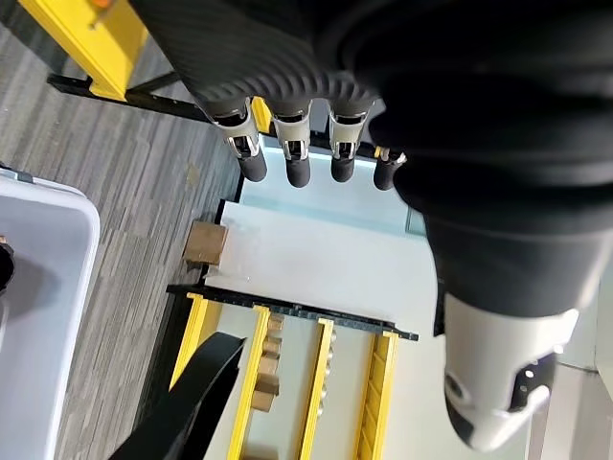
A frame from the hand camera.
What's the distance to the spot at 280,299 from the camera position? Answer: I'd say 161 cm.
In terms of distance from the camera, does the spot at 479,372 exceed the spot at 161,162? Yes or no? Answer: No.
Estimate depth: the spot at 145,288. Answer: Its depth is about 119 cm.
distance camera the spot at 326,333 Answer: It's 139 cm away.
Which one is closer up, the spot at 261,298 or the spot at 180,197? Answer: The spot at 180,197 is nearer.
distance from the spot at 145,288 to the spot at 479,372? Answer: It's about 132 cm.
